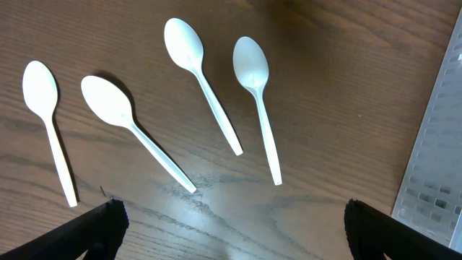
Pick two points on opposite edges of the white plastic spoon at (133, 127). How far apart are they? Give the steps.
True size ≈ 17.5 cm
Opposite edges: (84, 78), (195, 189)
Size in pixels = √((195 - 84)² + (189 - 78)²) = 157 px
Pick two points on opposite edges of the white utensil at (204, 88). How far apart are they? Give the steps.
True size ≈ 16.8 cm
Opposite edges: (170, 19), (238, 154)
Size in pixels = √((238 - 170)² + (154 - 19)²) = 151 px
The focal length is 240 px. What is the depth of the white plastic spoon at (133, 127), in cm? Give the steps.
Distance from the camera = focal length · true size / size in pixels = 240 · 17.5 / 157 = 26.8 cm
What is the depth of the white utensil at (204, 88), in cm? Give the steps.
Distance from the camera = focal length · true size / size in pixels = 240 · 16.8 / 151 = 26.7 cm
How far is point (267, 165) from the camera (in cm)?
26.5
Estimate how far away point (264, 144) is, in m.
0.27
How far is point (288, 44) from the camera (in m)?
0.26
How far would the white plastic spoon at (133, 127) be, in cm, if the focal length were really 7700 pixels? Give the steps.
Distance from the camera = focal length · true size / size in pixels = 7700 · 17.5 / 157 = 858.3 cm
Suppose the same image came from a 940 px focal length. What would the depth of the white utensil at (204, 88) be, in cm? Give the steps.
Distance from the camera = focal length · true size / size in pixels = 940 · 16.8 / 151 = 104.6 cm
